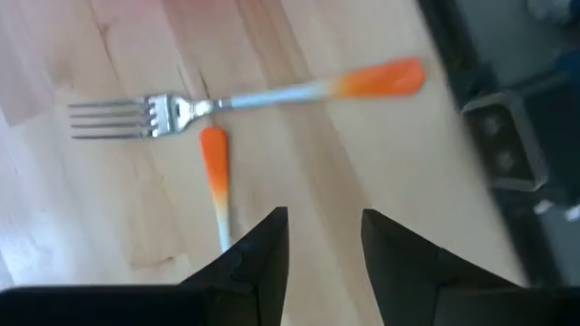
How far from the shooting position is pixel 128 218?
20.6 centimetres

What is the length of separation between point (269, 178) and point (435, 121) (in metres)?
0.102

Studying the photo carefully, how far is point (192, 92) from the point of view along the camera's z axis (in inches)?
7.68

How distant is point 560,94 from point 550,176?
32 millimetres

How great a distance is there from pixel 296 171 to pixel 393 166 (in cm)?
5.7

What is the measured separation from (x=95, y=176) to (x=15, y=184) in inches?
2.42

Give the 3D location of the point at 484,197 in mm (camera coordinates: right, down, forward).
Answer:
(111, 20, 172)

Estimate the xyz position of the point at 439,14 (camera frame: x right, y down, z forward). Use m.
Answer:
(0.082, -0.082, 0.168)

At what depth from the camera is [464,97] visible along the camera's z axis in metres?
0.168

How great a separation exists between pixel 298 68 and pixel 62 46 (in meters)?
0.158

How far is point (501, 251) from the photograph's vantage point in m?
0.172

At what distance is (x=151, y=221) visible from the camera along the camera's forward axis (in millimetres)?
204

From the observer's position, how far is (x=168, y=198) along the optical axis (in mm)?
201

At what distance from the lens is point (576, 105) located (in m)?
0.115

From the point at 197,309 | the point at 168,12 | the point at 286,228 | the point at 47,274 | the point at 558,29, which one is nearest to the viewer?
the point at 197,309

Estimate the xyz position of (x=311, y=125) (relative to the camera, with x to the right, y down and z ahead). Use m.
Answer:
(0.013, -0.022, 0.185)

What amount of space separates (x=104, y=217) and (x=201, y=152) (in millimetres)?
82

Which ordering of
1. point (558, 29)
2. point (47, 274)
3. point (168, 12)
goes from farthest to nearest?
point (47, 274) → point (168, 12) → point (558, 29)

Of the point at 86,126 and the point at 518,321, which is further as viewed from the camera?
the point at 86,126

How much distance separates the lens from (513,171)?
13.6cm

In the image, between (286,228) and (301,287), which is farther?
(301,287)

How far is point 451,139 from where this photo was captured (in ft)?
0.567
